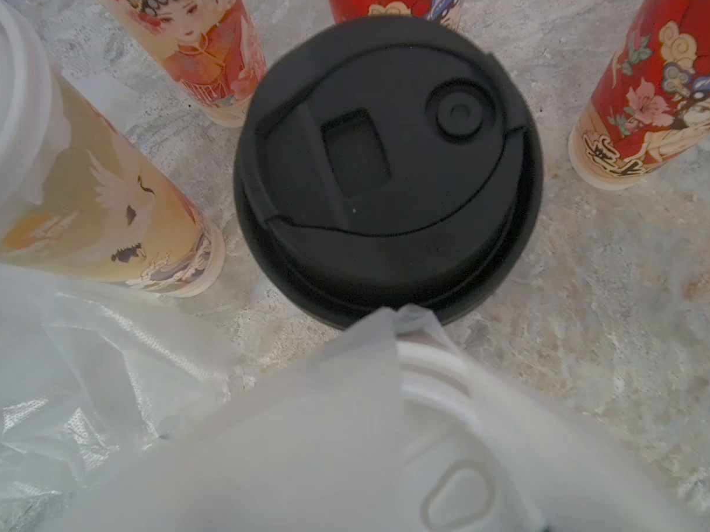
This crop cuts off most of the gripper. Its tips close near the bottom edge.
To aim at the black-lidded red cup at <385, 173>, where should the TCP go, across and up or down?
Slide 3mm left and 68mm up.
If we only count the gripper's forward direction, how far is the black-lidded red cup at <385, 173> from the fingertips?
About 49mm along the axis.
